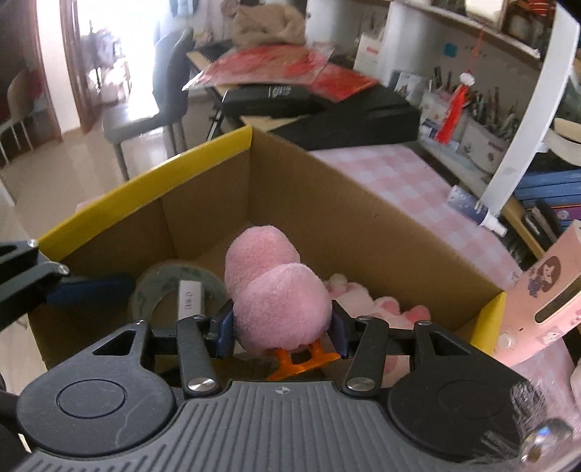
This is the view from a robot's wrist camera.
> How far away from the viewer does the spray bottle at 476,210 sit (cm)? Digits only.
33.5
> From where this photo was taken, how far away is the pink plush toy at 276,294 (cm)? Digits only.
10.7
> Taking the pink paw plush at 367,301 as the closer one, how much farther is the surface at 464,114 (cm)? Digits only.
28.8
> Based on this photo, what's the distance between the grey chair at 156,97 and the pink paw plush at 367,301 (cm)? Digits only.
150.1
